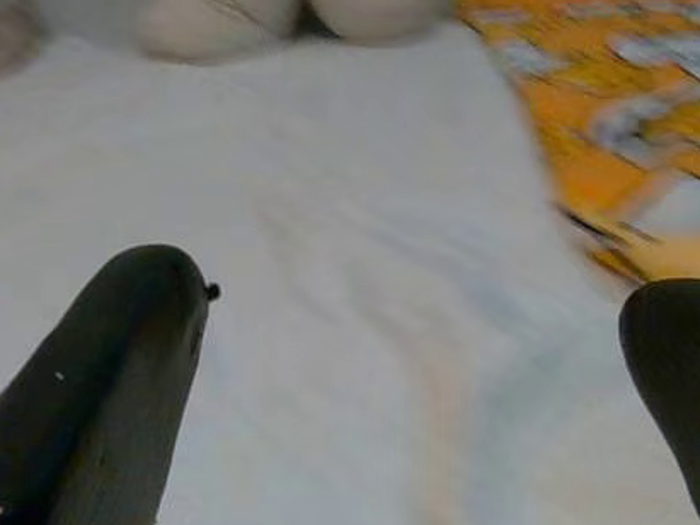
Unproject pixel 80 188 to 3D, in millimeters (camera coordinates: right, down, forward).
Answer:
(-247, -68, 637)

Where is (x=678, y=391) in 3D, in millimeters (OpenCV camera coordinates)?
(43, 17, 90)

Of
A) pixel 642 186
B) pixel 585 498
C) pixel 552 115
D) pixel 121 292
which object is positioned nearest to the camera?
pixel 121 292

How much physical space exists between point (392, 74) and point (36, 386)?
33.57 inches

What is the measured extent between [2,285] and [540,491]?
1.268 feet

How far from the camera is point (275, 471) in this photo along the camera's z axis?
0.316 meters

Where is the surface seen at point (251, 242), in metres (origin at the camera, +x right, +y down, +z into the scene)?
(-0.074, -0.014, 0.518)

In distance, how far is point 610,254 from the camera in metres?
0.448

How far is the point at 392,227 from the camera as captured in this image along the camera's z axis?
20.53 inches

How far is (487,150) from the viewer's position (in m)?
0.637

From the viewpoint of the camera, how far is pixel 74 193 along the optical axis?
2.067ft

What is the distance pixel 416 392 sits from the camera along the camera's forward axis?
0.355 metres

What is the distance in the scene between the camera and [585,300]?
41.6cm

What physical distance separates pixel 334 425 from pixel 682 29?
87.2 cm

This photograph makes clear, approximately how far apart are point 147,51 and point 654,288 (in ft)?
3.522

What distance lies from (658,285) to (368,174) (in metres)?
0.524

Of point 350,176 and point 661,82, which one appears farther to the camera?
point 661,82

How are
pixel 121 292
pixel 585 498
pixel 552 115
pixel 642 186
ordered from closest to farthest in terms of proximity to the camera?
pixel 121 292 < pixel 585 498 < pixel 642 186 < pixel 552 115

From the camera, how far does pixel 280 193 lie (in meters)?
0.597

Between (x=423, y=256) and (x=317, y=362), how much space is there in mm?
130

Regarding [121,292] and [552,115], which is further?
[552,115]

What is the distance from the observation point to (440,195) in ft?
1.859

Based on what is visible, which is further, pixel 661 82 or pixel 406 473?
pixel 661 82
